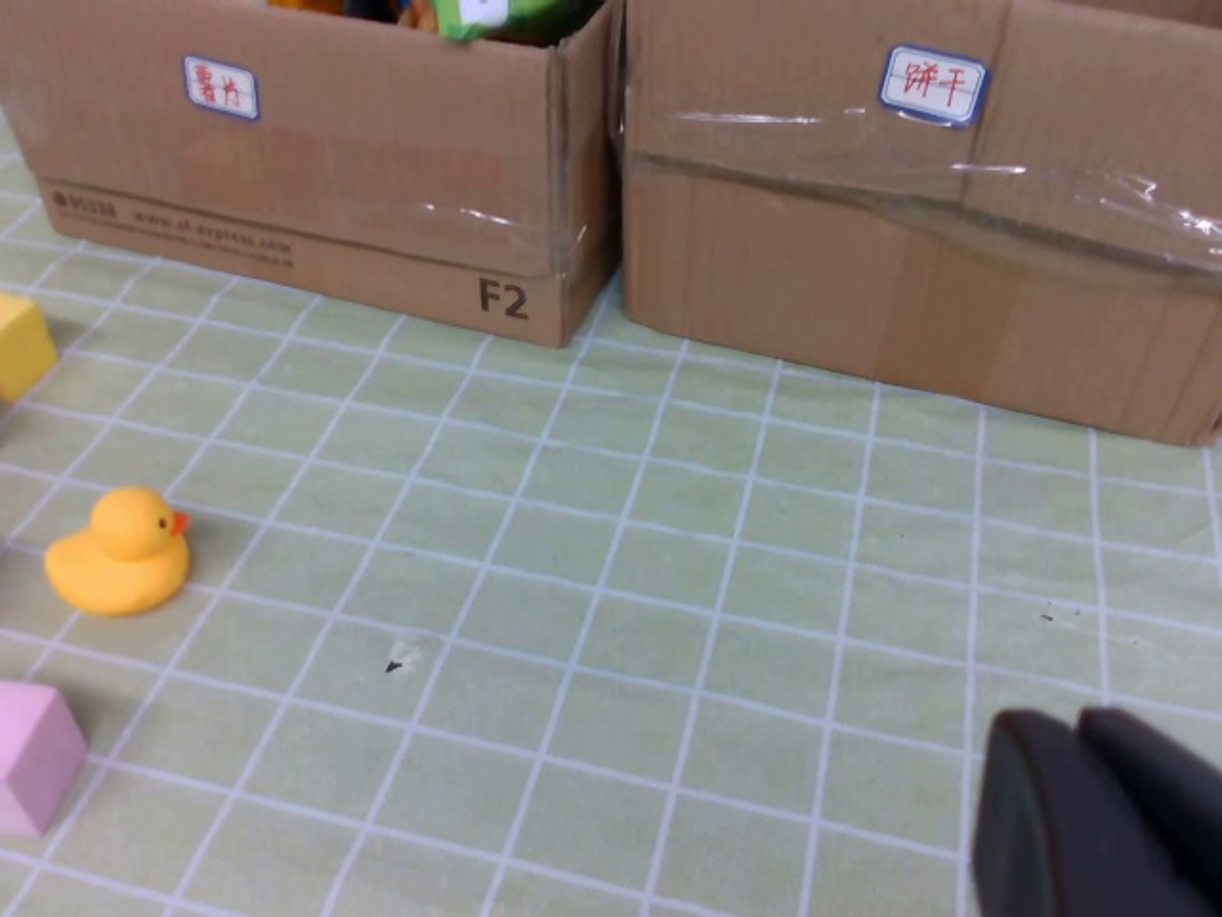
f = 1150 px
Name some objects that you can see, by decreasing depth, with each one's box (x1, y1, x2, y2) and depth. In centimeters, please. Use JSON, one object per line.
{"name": "brown cardboard box", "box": [0, 0, 617, 346], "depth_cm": 52.2}
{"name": "brown cardboard box", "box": [626, 0, 1222, 443], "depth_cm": 46.1}
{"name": "yellow rubber duck", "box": [46, 487, 191, 617], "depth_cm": 43.7}

